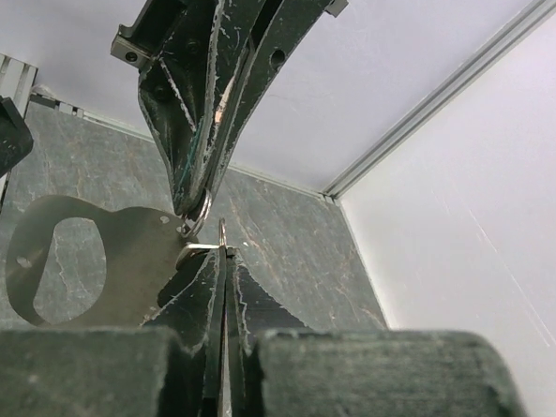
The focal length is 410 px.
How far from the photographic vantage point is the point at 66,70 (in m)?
0.659

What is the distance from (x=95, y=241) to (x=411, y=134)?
709 mm

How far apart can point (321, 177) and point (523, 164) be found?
0.423 meters

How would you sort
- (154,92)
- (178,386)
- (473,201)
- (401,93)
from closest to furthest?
(178,386)
(154,92)
(473,201)
(401,93)

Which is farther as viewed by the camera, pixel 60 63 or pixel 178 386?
pixel 60 63

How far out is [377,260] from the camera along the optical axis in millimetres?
928

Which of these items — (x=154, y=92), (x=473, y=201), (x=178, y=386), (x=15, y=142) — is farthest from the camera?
(x=473, y=201)

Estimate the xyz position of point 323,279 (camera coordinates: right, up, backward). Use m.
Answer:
(0.085, -0.136, -0.790)

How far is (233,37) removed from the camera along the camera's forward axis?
16.7 cm

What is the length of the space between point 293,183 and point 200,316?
3.012 feet

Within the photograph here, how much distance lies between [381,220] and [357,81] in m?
0.314

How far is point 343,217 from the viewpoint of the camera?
98.4cm

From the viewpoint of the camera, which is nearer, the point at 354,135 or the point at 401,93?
the point at 401,93

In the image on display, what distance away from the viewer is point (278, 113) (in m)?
0.840

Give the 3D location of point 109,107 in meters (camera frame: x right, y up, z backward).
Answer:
(-0.318, 0.191, -0.731)

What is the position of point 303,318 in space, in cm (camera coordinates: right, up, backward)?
(4.0, -18.4, -68.7)

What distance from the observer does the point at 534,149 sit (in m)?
0.736

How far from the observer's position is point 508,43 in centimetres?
80.8

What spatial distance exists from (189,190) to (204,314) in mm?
92

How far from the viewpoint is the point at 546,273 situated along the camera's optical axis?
684mm

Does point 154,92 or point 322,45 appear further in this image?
point 322,45

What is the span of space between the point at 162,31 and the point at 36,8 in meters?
0.535

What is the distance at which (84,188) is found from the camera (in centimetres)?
56.2
